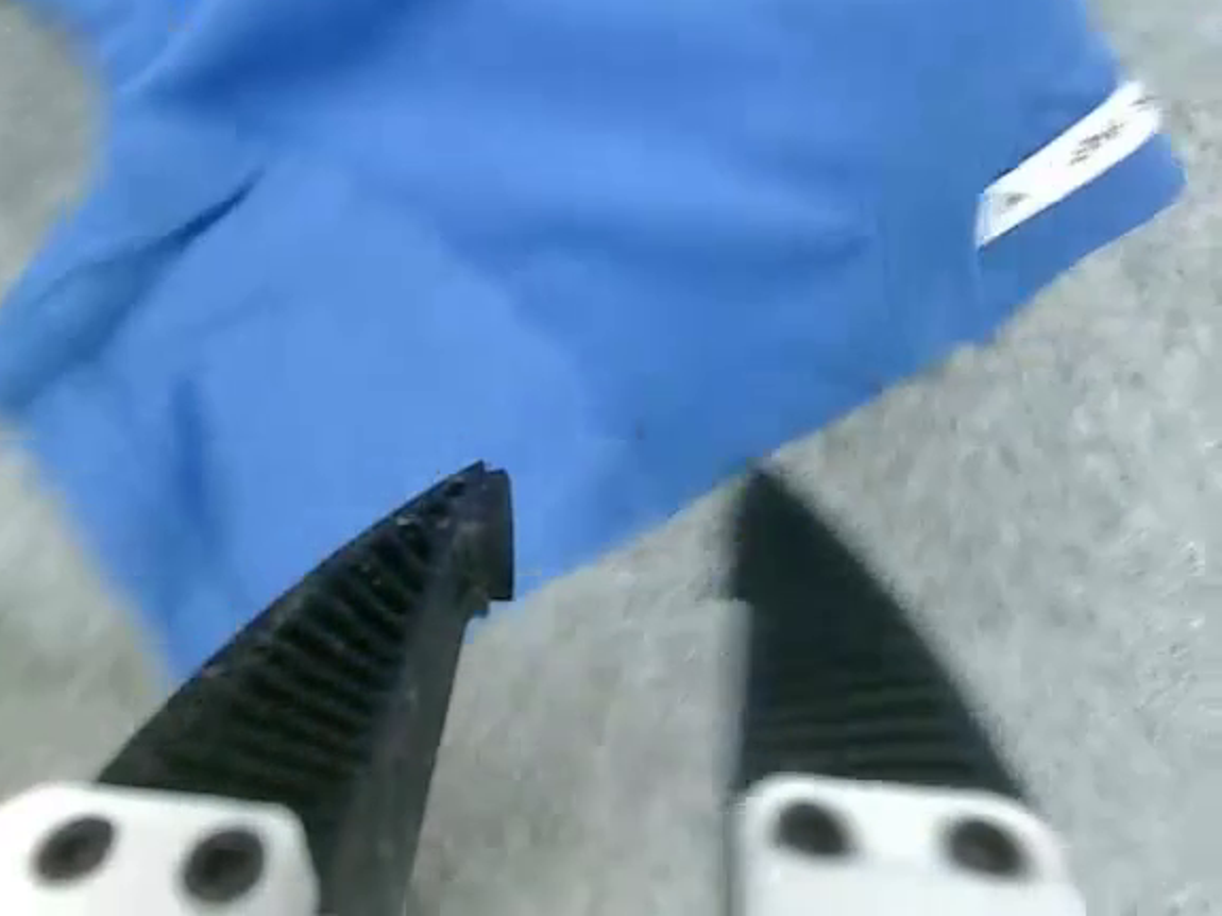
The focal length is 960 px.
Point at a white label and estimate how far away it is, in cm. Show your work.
Pixel: (1074, 160)
Endpoints: (974, 235), (1151, 100)
Apparent size = sqrt((1151 - 974)^2 + (235 - 100)^2) = 223 px
Real size: about 5.1 cm
Distance = focal length * real size / apparent size = 960 * 5.1 / 223 = 22.0 cm
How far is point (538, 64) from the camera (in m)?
0.18
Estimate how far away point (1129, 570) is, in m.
0.27
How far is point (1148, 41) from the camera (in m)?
0.21
